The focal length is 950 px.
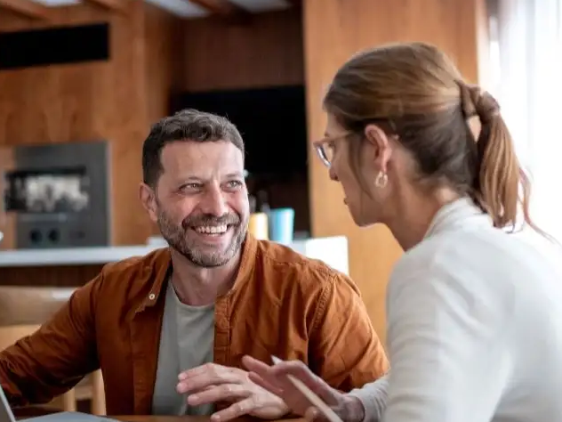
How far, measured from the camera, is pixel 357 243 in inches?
210

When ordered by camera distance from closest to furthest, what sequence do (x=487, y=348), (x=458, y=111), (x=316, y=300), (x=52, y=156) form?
(x=487, y=348) < (x=458, y=111) < (x=316, y=300) < (x=52, y=156)

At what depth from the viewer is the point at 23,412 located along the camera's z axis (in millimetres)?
1687

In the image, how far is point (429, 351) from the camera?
1023mm

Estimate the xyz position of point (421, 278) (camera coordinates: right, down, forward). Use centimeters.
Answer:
(16, 8, 107)

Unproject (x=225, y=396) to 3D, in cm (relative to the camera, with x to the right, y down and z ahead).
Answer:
(-9, 29, 148)

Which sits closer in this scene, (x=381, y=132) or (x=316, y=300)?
(x=381, y=132)

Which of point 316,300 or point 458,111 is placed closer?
point 458,111

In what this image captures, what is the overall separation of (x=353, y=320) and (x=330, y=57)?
148 inches

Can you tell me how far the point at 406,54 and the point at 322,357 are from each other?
804 millimetres

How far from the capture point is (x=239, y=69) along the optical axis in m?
6.65

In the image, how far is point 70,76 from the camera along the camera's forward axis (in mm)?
6166

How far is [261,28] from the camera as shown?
6.61 meters

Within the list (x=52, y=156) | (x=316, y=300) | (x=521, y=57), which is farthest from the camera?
(x=52, y=156)

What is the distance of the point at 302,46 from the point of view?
21.5 feet

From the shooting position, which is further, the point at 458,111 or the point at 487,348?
the point at 458,111

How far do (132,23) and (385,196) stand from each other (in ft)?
16.6

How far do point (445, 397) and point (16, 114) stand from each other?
5.69m

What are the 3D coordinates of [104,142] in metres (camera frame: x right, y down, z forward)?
(-1.12, -0.43, 6.04)

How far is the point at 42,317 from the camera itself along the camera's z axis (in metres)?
3.24

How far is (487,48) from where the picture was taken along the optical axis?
5704 millimetres

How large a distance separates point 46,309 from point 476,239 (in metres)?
2.38

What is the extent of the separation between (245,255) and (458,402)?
0.95 meters
